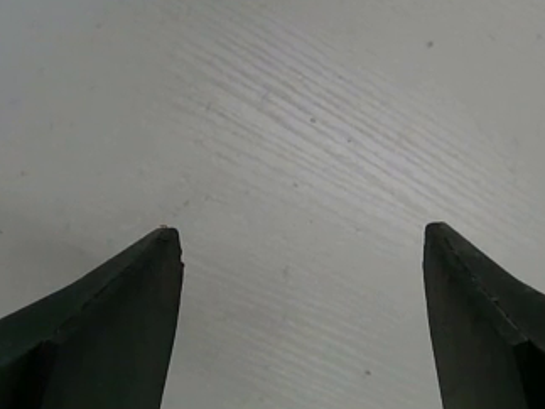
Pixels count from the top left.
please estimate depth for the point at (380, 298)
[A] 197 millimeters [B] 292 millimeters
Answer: [B]
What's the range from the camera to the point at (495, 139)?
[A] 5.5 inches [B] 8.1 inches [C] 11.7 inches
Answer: [C]
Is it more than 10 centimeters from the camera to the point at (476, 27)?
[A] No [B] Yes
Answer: [B]
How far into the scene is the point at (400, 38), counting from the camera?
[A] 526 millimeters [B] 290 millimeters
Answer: [B]
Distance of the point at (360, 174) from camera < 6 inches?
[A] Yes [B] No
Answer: [B]
